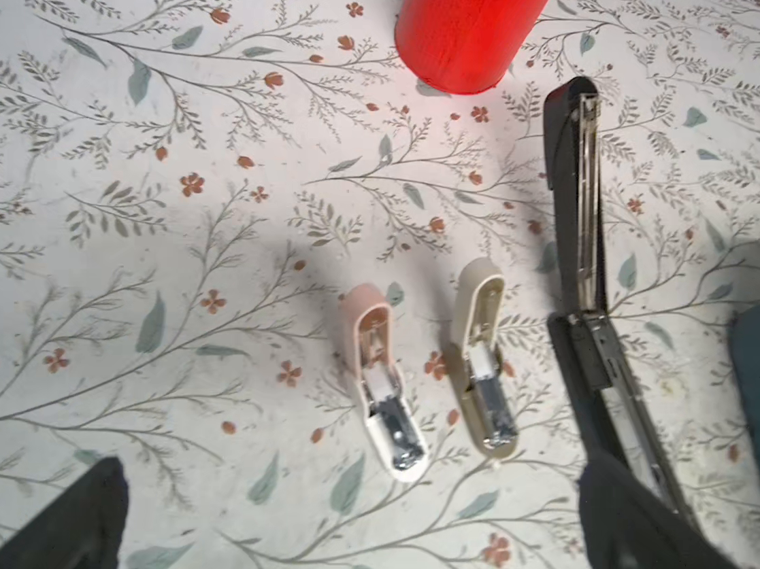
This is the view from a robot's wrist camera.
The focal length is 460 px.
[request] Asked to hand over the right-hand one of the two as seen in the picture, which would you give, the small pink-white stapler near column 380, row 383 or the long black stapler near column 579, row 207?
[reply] The long black stapler
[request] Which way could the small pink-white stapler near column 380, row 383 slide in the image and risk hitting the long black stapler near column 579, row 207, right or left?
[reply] Right
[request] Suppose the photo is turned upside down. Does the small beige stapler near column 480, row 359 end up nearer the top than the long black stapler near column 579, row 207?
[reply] Yes
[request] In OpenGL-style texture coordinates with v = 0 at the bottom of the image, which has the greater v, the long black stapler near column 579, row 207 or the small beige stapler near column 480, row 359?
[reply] The long black stapler
